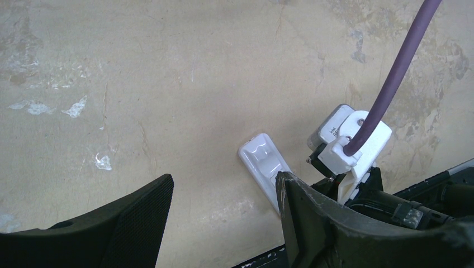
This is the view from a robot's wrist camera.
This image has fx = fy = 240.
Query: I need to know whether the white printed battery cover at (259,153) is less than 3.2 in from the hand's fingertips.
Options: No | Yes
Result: No
